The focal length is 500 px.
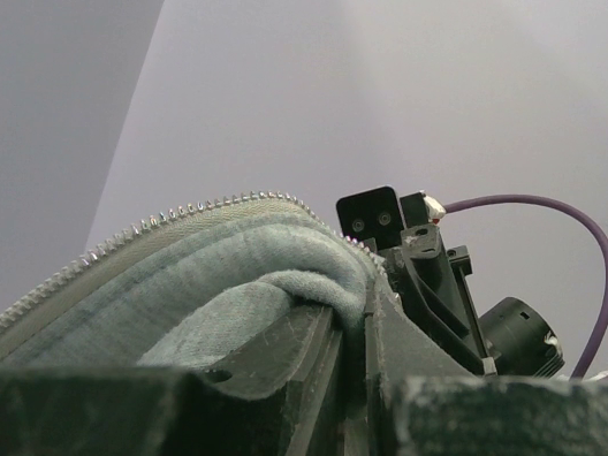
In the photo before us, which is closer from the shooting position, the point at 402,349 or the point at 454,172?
the point at 402,349

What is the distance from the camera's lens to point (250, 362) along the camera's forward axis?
0.272 feet

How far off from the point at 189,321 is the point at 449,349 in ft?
0.434

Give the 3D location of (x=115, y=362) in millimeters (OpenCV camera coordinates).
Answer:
(-38, 27, 107)

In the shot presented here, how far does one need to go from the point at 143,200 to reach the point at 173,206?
56mm

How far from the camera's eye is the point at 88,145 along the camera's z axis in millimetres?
857

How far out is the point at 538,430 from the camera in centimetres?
3.0

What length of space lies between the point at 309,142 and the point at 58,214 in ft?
1.369

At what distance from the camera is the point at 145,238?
0.110 meters

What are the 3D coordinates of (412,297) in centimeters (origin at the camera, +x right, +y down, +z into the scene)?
(4.2, 2.7, 18.7)

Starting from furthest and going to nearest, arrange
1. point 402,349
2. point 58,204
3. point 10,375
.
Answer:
point 58,204, point 402,349, point 10,375

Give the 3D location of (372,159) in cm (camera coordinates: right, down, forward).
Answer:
(11.3, -11.2, 80.7)

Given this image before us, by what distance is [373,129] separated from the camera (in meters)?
0.808

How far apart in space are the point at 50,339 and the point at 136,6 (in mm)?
863

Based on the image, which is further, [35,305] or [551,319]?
[551,319]

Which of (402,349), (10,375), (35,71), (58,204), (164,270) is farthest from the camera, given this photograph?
(58,204)

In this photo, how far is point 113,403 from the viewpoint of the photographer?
0.115 ft

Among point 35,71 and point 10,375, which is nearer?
point 10,375

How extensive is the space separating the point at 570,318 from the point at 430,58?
1.558ft

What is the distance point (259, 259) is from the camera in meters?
0.107

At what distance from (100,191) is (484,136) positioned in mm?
657

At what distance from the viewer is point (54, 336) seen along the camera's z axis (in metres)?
0.105

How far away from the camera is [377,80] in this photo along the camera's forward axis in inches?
31.87
